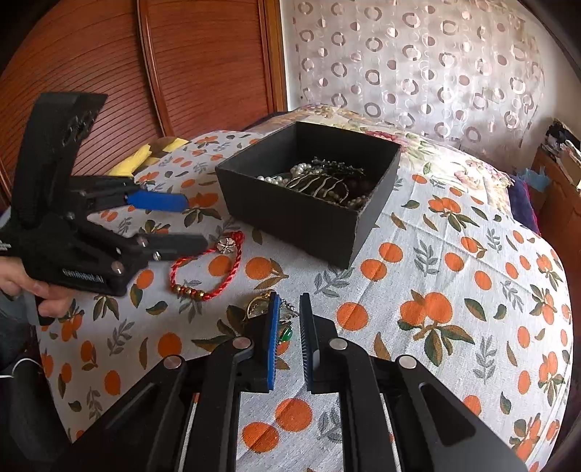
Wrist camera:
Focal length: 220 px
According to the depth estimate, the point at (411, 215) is 19.9 centimetres from the camera.
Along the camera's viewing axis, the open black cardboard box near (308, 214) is 14.5 centimetres out.
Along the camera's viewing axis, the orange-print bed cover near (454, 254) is 16.3 centimetres out.
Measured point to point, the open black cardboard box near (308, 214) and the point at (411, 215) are 12.3 centimetres apart.
